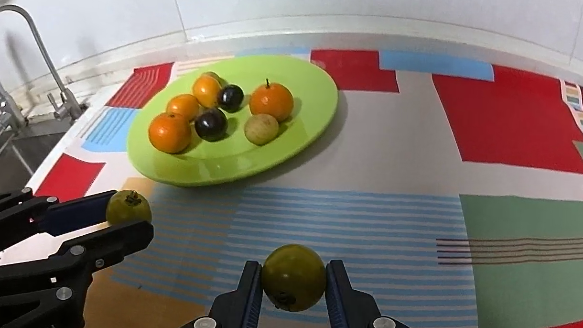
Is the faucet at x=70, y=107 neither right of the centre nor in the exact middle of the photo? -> Yes
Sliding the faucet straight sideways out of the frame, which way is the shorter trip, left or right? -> Left
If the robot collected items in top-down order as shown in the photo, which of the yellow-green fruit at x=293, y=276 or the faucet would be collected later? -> The yellow-green fruit
